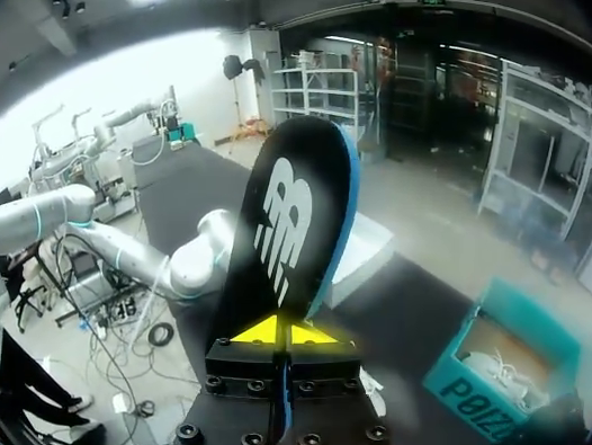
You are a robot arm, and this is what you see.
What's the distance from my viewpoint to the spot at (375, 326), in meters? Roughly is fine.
Around 0.54 meters.
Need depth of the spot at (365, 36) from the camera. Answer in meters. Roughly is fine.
Around 2.92 meters.
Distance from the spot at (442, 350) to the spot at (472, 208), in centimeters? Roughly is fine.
Around 260 centimeters.
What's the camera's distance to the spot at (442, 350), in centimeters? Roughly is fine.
Around 45 centimeters.
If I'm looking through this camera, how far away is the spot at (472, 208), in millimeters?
Around 2295 millimeters.
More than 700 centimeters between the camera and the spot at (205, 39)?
No.
